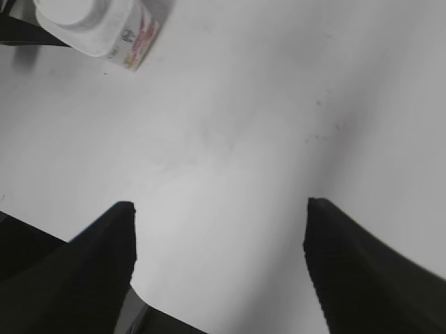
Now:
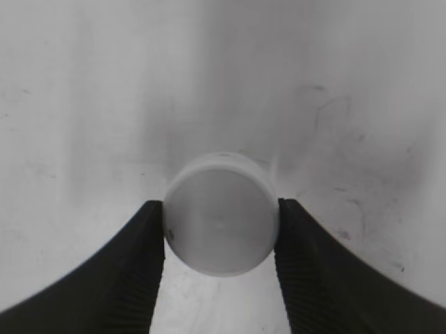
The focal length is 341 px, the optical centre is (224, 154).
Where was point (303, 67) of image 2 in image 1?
[348, 42]
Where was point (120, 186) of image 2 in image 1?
[260, 59]
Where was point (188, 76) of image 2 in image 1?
[306, 28]
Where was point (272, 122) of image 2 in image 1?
[329, 58]
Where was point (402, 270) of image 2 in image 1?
[352, 139]
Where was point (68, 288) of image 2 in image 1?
on the gripper
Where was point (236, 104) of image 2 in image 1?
[318, 46]
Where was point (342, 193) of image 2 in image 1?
[342, 97]
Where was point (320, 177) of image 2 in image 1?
[337, 87]
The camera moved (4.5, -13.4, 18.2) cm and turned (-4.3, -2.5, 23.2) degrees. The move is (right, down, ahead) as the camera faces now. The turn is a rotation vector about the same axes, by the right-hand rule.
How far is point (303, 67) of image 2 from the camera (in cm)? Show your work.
Match in image 1: (348, 42)
Lens distortion: small
With the camera's turn undone = (348, 42) rotated by (4.3, 2.5, -23.2) degrees = (307, -34)
Parallax in y = -34 - 67 = -101 px
Pixels from centre = -34 - 154 = -188 px
Depth = (focal length * move down - pixels from centre * move ahead) / parallax = (341 * (-13.4) - (-188) * 18.2) / (-101) = (-4569.4 - (-3421.6)) / (-101) = -1147.8 / (-101) = 11.4 cm
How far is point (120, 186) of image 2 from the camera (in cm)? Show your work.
Match in image 1: (260, 59)
Lens distortion: small
With the camera's turn undone = (260, 59) rotated by (4.3, 2.5, -23.2) degrees = (229, 21)
Parallax in y = 21 - 186 = -165 px
Pixels from centre = 21 - 154 = -133 px
Depth = (focal length * move down - pixels from centre * move ahead) / parallax = (341 * (-13.4) - (-133) * 18.2) / (-165) = (-4569.4 - (-2420.6)) / (-165) = -2148.8 / (-165) = 13.0 cm
